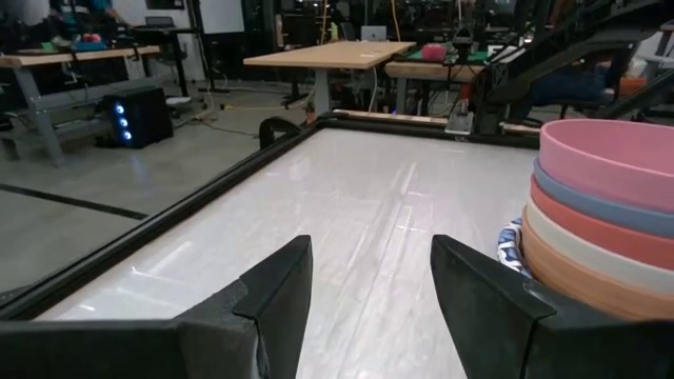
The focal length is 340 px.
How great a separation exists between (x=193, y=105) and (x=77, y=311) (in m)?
3.609

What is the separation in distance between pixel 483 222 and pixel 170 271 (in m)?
0.370

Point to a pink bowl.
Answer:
(621, 158)

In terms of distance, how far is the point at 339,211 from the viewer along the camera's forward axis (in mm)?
464

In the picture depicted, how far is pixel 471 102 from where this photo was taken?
0.702 meters

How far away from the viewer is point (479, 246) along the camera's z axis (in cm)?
38.5

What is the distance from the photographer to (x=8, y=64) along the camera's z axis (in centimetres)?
202.2

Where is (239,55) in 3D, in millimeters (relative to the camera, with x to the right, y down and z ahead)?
(-1100, -1492, 3703)

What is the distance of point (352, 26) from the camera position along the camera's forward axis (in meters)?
3.315

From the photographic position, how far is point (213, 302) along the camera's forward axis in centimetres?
6.5

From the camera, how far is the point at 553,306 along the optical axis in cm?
6.1

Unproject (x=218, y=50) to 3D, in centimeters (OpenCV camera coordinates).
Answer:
(-130.8, -152.5, 364.0)

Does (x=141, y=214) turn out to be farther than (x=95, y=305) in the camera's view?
Yes

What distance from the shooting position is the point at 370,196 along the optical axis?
0.502 m

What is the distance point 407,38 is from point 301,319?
11.483 ft

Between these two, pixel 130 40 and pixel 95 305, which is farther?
pixel 130 40

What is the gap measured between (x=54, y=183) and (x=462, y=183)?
8.043 feet

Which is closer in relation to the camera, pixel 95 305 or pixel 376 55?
pixel 95 305
